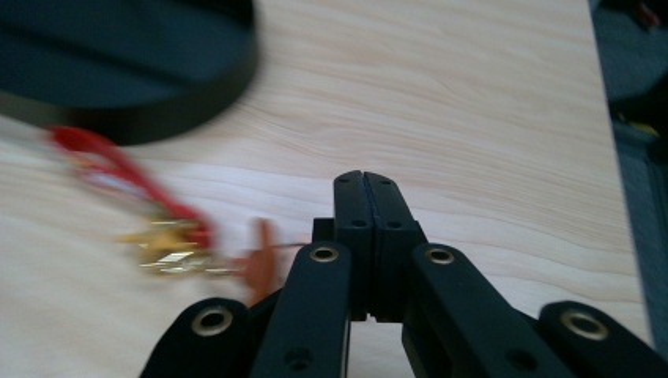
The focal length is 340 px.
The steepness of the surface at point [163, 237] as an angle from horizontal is 8 deg.
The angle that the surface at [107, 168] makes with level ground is 34 deg.
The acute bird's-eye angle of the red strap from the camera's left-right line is 36 deg.
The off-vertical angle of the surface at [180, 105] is 3 deg.
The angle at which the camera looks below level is 56 deg.
